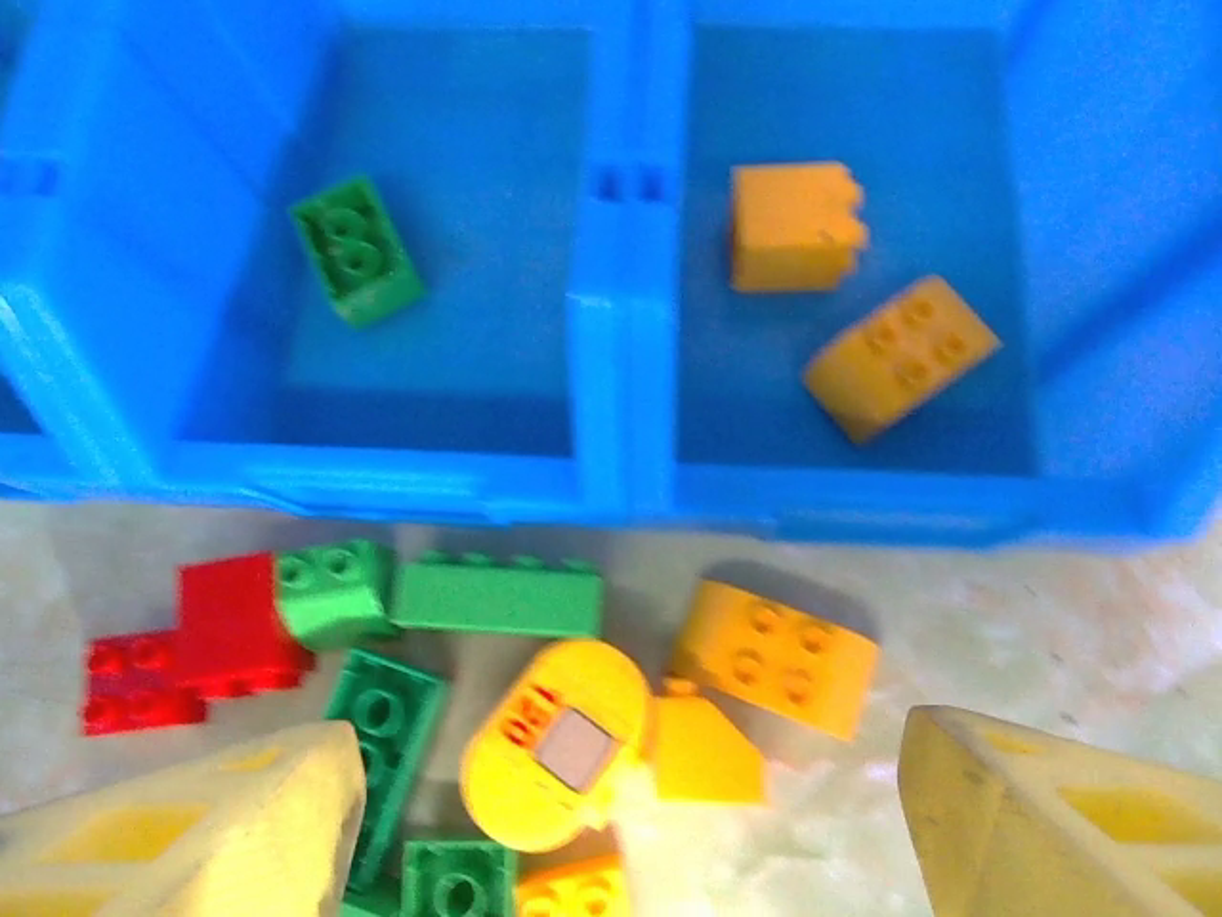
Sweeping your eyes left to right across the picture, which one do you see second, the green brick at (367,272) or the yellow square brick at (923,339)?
the yellow square brick
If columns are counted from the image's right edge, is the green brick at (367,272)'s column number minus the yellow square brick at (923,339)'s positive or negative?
positive
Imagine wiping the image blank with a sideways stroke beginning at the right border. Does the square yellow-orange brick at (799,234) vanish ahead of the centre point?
yes
